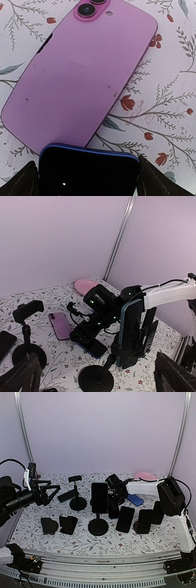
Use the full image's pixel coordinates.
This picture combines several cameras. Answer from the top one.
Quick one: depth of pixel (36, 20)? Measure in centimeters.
Pixel (36, 20) sits about 10.6 cm away.
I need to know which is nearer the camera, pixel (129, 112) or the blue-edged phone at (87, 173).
The blue-edged phone at (87, 173).
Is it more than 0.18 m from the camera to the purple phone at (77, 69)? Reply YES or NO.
NO.
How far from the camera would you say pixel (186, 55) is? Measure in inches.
It's about 4.2 in away.
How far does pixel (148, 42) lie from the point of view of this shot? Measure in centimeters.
Somewhere near 10.0 cm.
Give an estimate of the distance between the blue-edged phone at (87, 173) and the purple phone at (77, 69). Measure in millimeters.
Around 72 mm, point to point.
